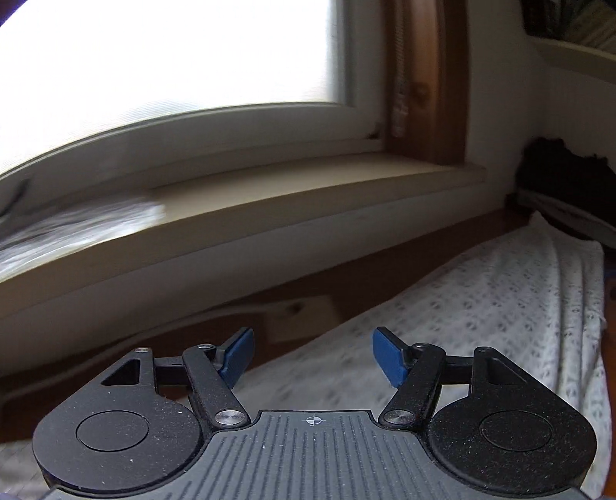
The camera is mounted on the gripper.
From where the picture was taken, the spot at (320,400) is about 0.176 m away.
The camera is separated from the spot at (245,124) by 0.305 m.
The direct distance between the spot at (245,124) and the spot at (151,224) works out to 0.190 m.
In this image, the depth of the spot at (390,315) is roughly 0.245 m.
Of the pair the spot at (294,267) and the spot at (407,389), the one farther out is the spot at (294,267).
